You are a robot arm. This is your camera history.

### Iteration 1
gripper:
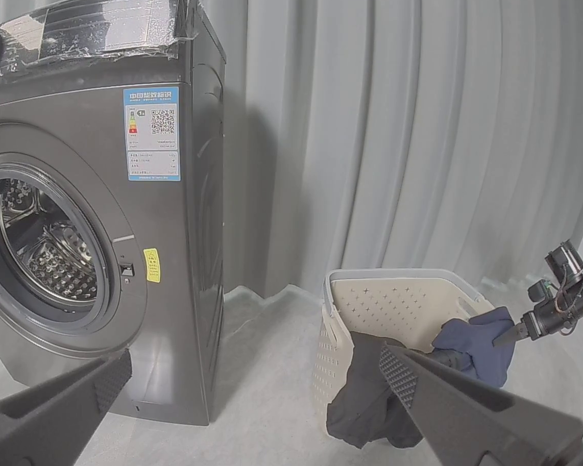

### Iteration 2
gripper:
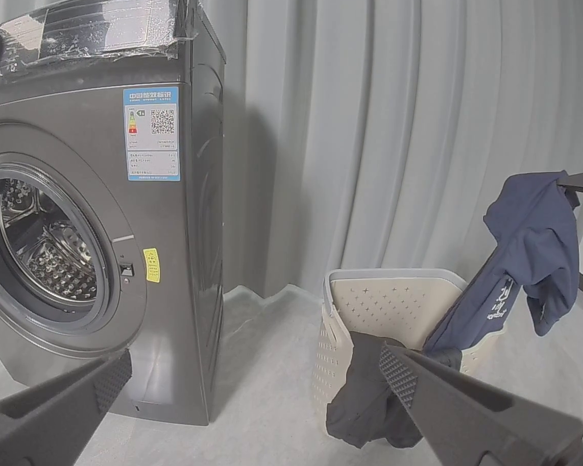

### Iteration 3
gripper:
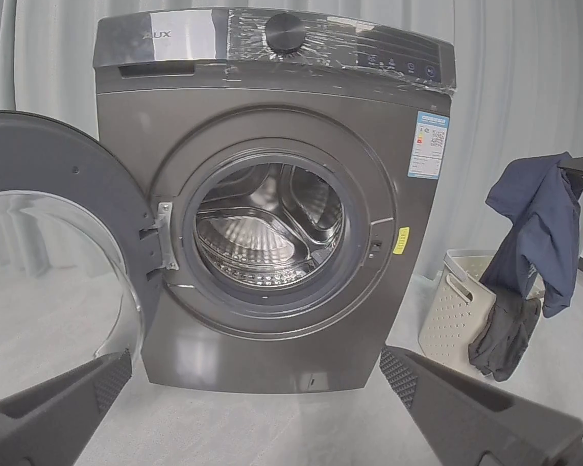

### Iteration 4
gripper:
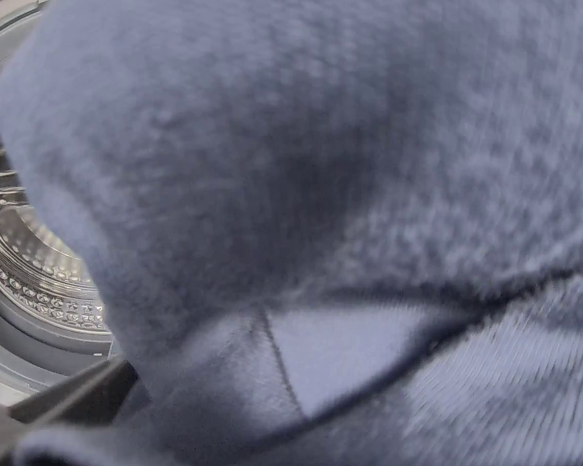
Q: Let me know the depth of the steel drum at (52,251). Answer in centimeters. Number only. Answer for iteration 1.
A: 53.1
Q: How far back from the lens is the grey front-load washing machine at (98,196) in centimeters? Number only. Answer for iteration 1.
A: 28.8
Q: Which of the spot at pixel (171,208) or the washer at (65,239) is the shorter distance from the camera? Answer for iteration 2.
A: spot at pixel (171,208)
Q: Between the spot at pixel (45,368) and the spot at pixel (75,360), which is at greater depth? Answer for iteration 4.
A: spot at pixel (75,360)
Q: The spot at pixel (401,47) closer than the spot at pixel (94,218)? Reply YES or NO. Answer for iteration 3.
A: NO
